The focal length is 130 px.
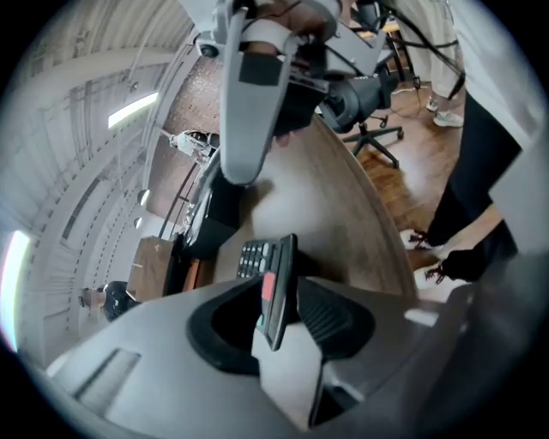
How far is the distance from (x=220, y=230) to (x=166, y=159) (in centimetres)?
464.9

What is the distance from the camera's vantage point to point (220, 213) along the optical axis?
0.30 m

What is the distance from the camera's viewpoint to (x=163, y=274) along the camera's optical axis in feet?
0.94

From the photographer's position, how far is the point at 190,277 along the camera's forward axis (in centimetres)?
36.4

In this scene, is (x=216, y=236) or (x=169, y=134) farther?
(x=169, y=134)

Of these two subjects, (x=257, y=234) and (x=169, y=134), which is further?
(x=169, y=134)

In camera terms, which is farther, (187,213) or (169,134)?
(169,134)

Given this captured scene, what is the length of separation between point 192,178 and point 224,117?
14.111 ft

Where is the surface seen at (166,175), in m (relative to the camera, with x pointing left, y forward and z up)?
(3.750, 3.507, 1.455)

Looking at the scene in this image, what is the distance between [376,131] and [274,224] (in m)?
1.11

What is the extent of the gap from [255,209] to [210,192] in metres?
0.14

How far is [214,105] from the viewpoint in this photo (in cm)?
225.6

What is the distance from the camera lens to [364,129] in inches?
29.93

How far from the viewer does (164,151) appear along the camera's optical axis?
285.2 centimetres

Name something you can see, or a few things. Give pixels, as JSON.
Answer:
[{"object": "calculator", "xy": [268, 275]}]

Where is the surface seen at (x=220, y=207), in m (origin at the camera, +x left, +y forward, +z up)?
(0.142, 0.313, 0.025)

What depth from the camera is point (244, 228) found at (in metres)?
0.30

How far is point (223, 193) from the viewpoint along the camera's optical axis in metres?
0.35
